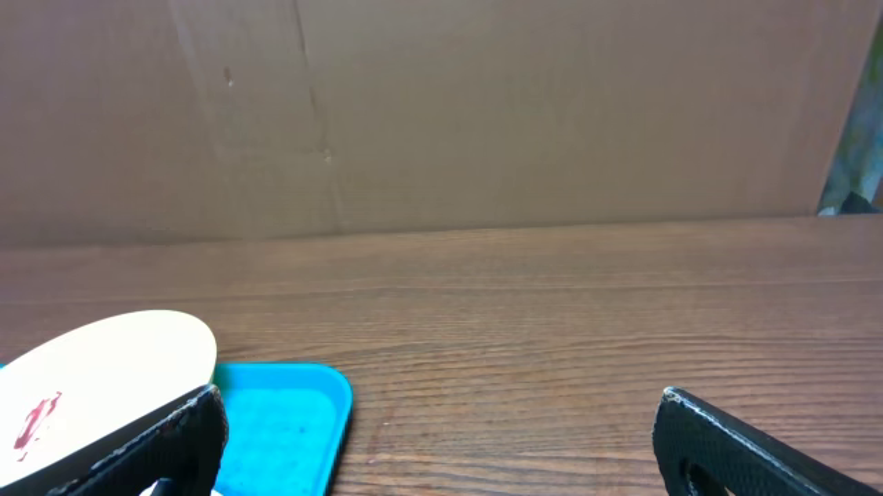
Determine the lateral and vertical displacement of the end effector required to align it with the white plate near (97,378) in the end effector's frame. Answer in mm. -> Left: 284 millimeters; down: 182 millimeters
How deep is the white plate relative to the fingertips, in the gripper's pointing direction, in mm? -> 215 millimeters
